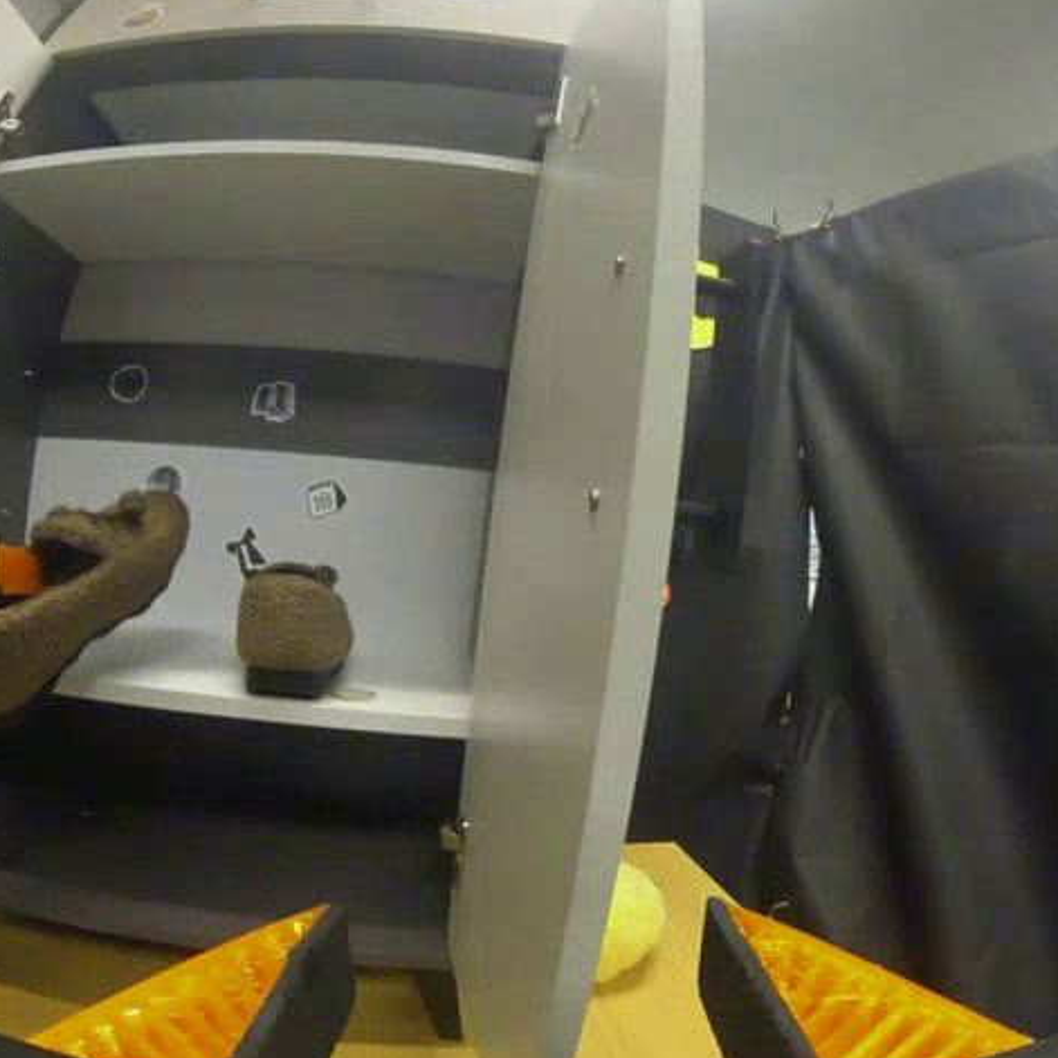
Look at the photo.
**Question:** Keeping the brown fuzzy slipper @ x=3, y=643 visible while masking the shoe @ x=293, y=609, from which side of the image should a card slide in: right or left?
**Answer:** right

**Question:** If the shoe and the yellow fuzzy ball exchange spots in this image, where does the yellow fuzzy ball sit relative to the shoe, right or left?
**Answer:** left

**Question:** Someone ordered these by distance from the lens, farthest first: the shoe, then the yellow fuzzy ball. Is that wrong or correct?
**Answer:** wrong

**Question:** If you had to point to where the brown fuzzy slipper isn't, would you point right or left of centre?
**Answer:** right

**Question:** Suppose the photo is turned upside down. Does the yellow fuzzy ball end up nearer the bottom than the brown fuzzy slipper?
**Answer:** no

